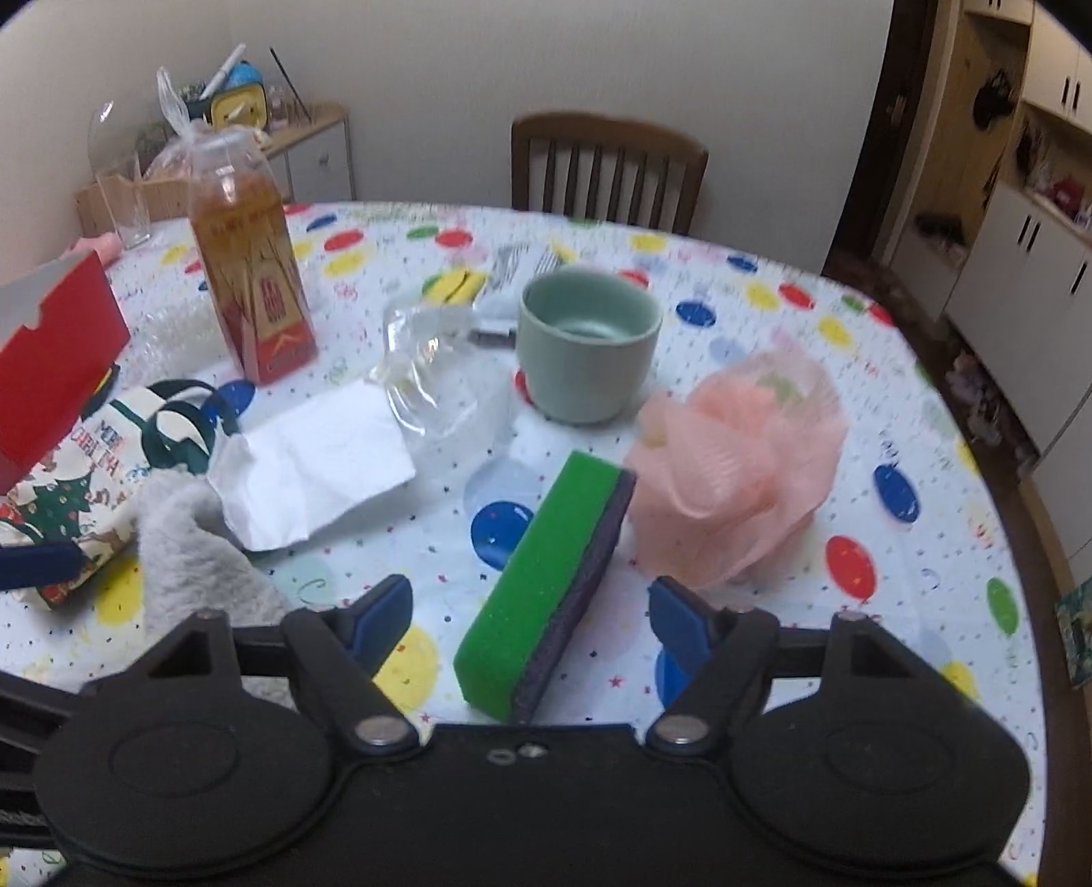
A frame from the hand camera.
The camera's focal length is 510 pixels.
If a sonar at the camera pinged, whose echo would come back first, the pale green cup or the green sponge? Answer: The green sponge
Would it be correct to say the pale green cup sits farther from the lens than the green sponge? Answer: Yes
